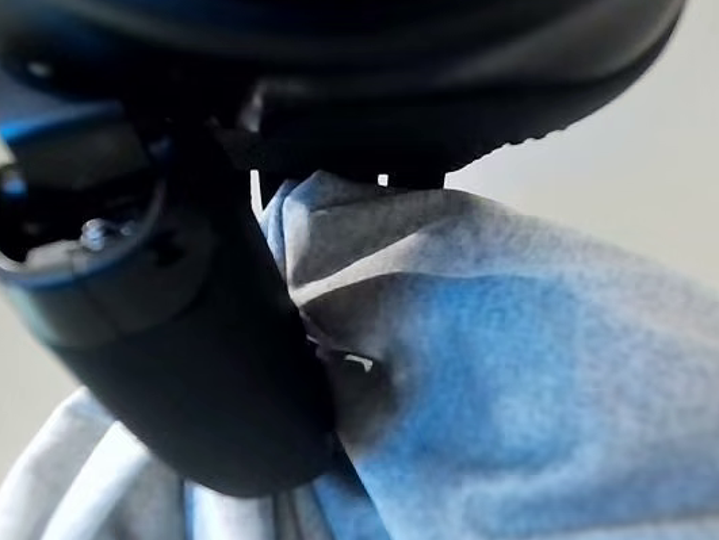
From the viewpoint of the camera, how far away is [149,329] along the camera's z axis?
52 mm

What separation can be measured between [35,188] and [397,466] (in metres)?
0.066

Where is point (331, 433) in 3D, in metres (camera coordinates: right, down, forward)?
(-0.005, 0.029, 0.072)

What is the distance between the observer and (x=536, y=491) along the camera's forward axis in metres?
0.061

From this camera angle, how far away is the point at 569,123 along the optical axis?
0.075 meters

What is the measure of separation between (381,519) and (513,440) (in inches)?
1.08

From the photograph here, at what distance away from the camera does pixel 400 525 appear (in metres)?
0.066

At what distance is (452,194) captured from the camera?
0.273ft

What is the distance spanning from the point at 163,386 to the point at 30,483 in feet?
0.196

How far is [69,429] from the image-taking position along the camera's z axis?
3.38 inches

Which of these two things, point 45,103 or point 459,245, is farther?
point 459,245

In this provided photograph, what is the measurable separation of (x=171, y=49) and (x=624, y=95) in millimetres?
552

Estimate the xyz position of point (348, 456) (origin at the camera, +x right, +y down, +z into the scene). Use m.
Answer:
(-0.002, 0.033, 0.070)

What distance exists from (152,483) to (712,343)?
4.04 inches

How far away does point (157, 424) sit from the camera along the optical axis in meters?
0.059

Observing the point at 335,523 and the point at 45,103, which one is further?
the point at 335,523

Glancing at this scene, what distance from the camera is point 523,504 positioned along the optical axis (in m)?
0.061

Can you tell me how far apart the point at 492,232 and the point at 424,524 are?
2.04 inches

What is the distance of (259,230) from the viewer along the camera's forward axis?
0.197ft

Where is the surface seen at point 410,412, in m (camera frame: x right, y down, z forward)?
(0.009, 0.024, 0.069)
